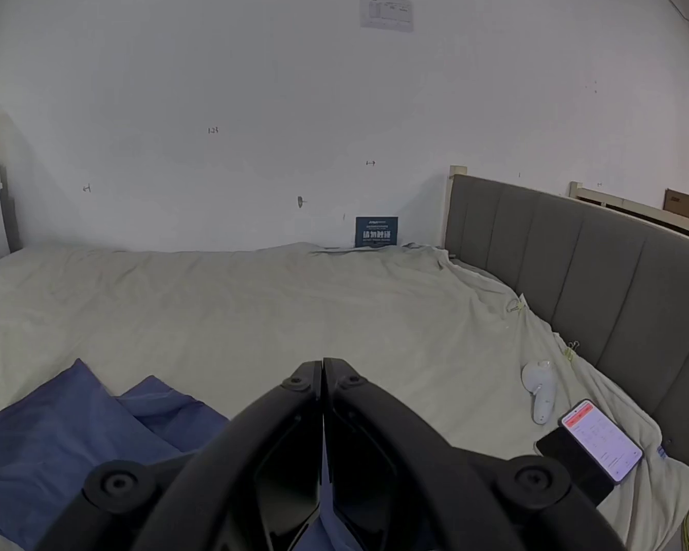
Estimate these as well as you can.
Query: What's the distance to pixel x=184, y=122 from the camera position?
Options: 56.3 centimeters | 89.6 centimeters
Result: 89.6 centimeters
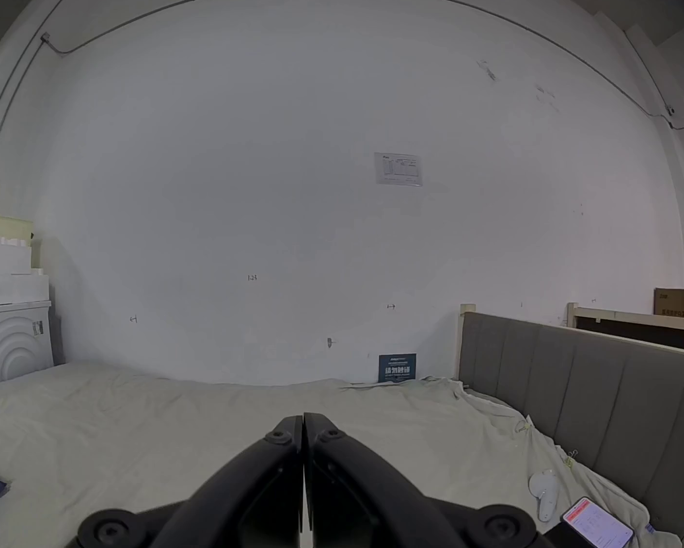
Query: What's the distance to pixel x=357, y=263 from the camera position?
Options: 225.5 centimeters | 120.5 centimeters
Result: 120.5 centimeters
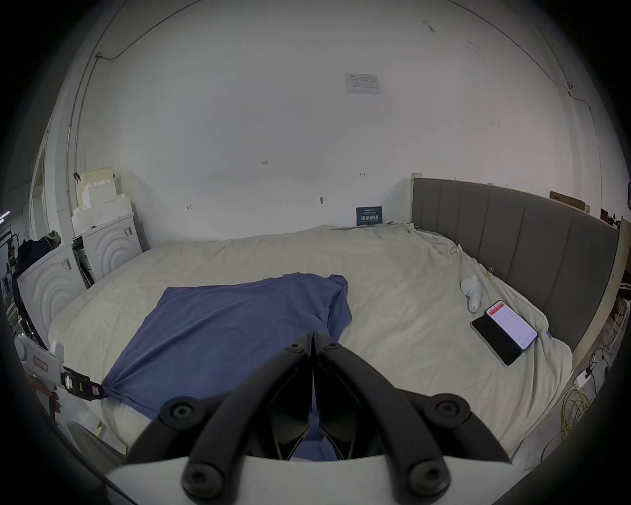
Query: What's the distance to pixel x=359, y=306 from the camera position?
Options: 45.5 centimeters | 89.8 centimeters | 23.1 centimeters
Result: 45.5 centimeters
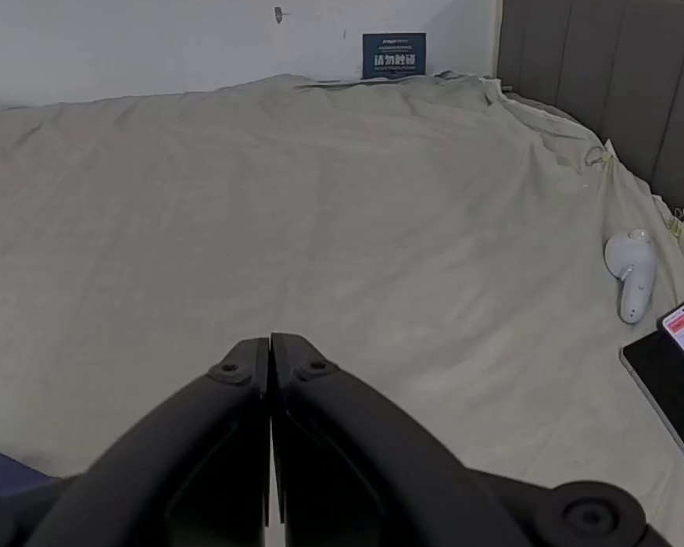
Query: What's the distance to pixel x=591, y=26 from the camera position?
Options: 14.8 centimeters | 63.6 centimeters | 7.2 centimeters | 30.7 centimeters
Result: 63.6 centimeters
